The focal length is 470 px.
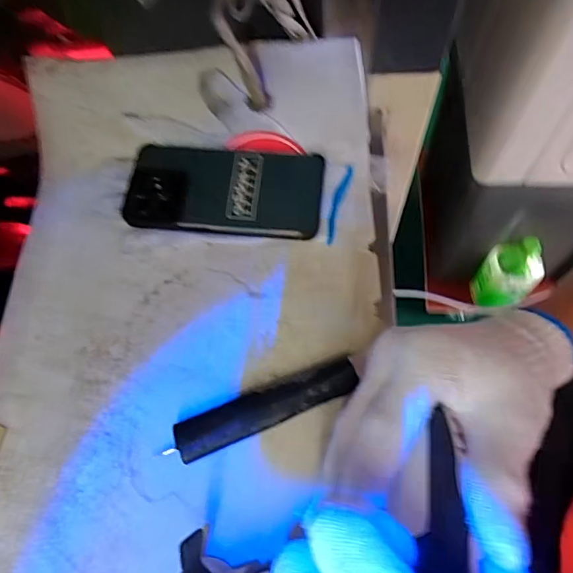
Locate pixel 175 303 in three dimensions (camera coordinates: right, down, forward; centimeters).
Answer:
(-8.8, 1.3, 37.0)

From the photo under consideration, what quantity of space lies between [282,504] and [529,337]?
18.6cm

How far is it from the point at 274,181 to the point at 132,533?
0.912 feet

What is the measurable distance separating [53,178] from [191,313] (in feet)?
0.598

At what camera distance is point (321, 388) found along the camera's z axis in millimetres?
322

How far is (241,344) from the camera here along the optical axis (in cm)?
35.4

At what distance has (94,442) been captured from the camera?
1.070 ft

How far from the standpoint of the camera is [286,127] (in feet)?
1.335

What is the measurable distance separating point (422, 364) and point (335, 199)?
0.194m

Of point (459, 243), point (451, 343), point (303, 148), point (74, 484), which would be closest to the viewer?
point (451, 343)

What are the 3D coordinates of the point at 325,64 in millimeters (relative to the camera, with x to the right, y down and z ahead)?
(30, -173, 362)

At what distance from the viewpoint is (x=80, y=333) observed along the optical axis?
360 mm

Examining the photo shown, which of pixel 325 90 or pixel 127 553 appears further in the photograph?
pixel 325 90

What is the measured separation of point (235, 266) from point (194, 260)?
0.034 metres

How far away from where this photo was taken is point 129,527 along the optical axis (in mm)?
302

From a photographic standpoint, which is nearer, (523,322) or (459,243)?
(523,322)

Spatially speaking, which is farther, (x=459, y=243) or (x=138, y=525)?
(x=459, y=243)

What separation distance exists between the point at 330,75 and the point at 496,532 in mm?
326

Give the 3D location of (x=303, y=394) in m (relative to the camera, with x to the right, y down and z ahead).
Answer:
(0.012, 0.074, 0.322)

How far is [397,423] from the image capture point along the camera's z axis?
0.225 metres

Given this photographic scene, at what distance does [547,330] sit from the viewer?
10.96 inches

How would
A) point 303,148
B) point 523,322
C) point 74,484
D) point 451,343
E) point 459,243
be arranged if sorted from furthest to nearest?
point 459,243 → point 303,148 → point 74,484 → point 523,322 → point 451,343

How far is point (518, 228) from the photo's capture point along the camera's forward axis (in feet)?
2.733
